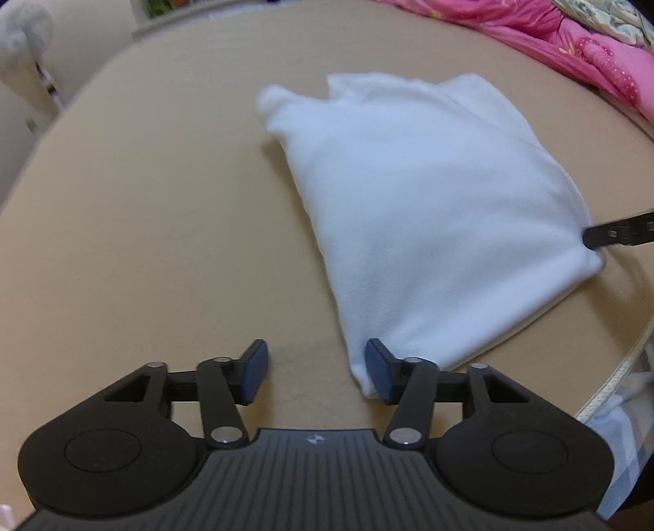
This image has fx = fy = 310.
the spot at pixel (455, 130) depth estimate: 0.215 meters.
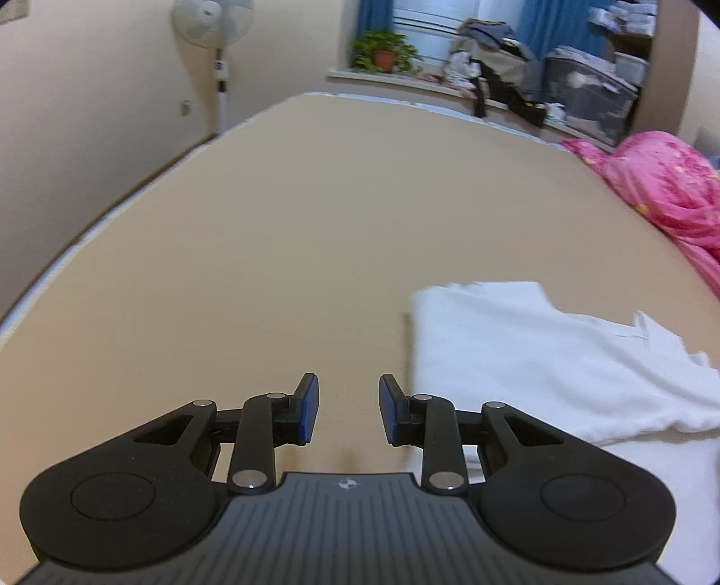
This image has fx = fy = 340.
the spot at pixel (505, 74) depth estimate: 1.547 meters.
